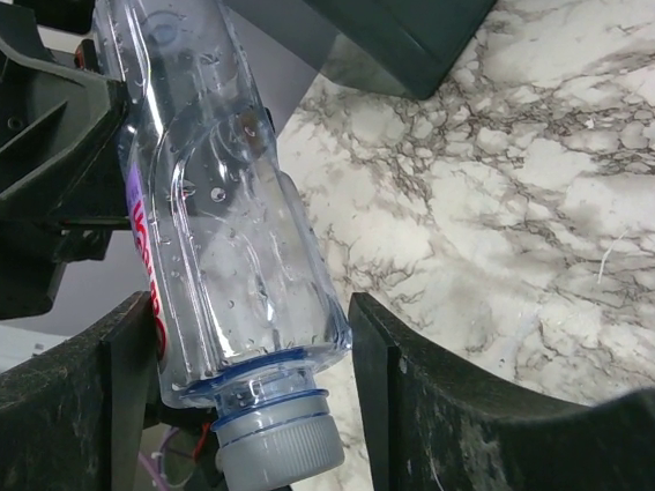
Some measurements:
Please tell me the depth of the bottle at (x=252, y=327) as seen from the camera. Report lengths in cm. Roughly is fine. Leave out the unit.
12

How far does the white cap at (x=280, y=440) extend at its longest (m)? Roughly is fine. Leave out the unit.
0.03

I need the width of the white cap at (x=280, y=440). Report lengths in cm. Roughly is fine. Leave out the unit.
2

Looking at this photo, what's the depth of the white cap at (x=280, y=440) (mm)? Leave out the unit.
115

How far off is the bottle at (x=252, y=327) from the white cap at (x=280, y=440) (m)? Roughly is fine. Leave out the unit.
0.03

